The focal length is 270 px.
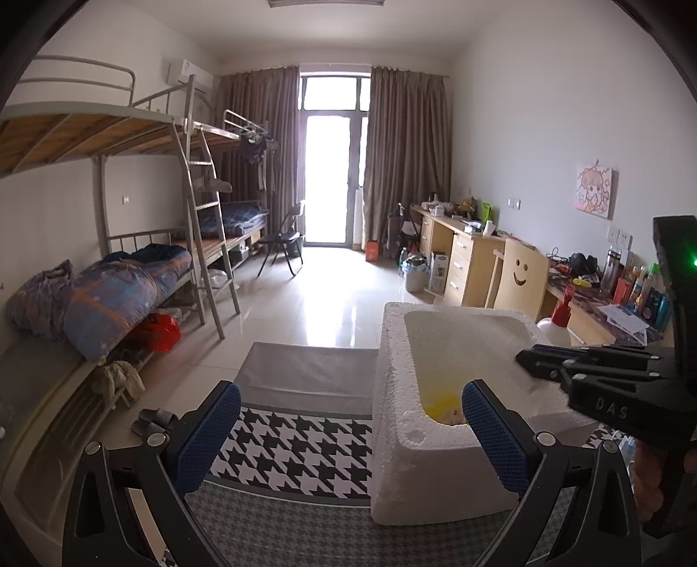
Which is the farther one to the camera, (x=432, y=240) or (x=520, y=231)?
(x=432, y=240)

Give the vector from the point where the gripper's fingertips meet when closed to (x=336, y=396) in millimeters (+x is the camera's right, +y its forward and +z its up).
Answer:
(-19, 240, -98)

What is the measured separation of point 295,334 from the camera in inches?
73.31

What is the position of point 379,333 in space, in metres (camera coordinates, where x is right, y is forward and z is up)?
(0.212, 1.940, -0.215)

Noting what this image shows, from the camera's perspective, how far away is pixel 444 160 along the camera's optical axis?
319.7 cm

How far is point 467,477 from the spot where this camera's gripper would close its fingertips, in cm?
11.5

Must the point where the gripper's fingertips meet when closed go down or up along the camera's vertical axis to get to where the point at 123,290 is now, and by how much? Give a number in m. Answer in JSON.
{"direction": "up", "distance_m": 0.090}

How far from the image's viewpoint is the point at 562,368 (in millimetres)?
129

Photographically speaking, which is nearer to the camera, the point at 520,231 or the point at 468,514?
the point at 468,514

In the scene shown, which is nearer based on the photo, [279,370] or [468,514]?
[468,514]

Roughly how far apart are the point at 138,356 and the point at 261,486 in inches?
60.79

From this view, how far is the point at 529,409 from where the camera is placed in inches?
8.46

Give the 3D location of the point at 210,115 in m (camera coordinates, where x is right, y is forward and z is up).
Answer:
(-2.042, 2.790, 2.740)

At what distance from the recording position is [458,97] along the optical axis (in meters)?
2.596

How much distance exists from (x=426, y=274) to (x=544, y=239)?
122.9 centimetres

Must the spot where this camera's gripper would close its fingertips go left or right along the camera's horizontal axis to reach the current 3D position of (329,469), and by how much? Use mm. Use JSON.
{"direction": "left", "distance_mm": 23}

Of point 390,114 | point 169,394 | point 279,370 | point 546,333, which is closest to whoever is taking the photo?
point 546,333

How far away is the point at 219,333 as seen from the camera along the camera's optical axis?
1.705 metres

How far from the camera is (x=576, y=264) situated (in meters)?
1.021

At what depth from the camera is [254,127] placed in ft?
7.959

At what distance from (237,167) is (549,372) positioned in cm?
400.5

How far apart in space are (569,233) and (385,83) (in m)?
3.076

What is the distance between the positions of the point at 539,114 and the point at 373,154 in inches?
90.14

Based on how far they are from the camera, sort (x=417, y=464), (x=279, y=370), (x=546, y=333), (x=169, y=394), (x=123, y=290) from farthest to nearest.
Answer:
(x=169, y=394)
(x=123, y=290)
(x=279, y=370)
(x=546, y=333)
(x=417, y=464)

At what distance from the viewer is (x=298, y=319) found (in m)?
2.040

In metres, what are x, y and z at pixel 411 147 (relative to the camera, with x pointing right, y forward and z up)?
(0.830, 3.149, 2.132)

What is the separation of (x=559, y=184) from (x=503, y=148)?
2.937 ft
